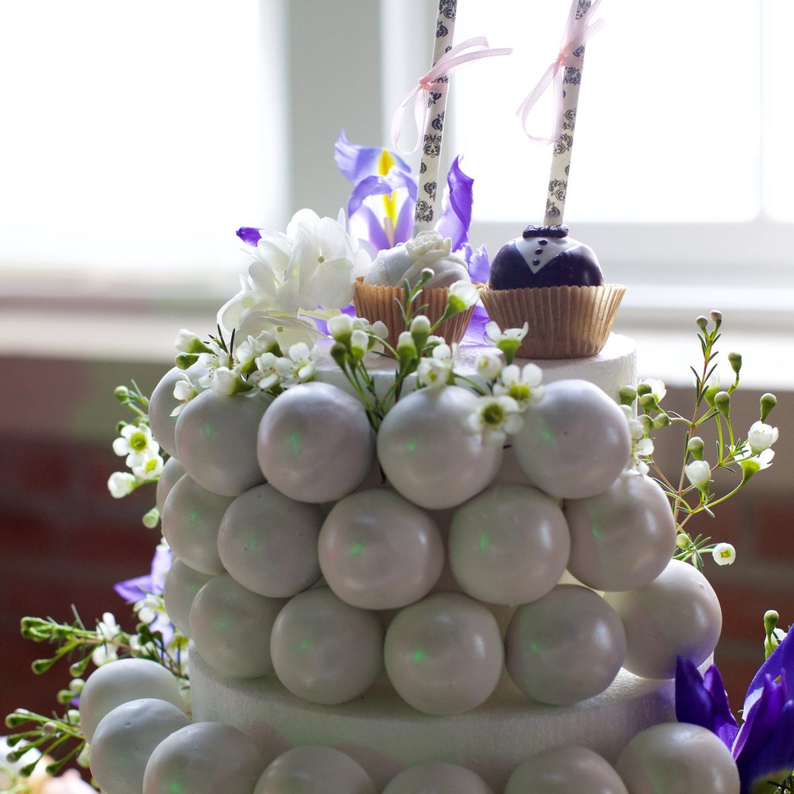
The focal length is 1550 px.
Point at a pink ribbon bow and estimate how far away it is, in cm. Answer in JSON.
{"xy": [437, 85], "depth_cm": 55.6}
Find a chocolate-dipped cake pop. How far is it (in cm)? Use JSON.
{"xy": [544, 261], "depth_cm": 52.0}
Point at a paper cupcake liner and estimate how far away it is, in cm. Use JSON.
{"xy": [557, 317], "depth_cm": 51.9}
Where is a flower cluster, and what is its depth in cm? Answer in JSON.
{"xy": [694, 442], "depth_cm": 55.1}
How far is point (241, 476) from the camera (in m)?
0.504
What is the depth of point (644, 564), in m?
0.490
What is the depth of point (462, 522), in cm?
47.9
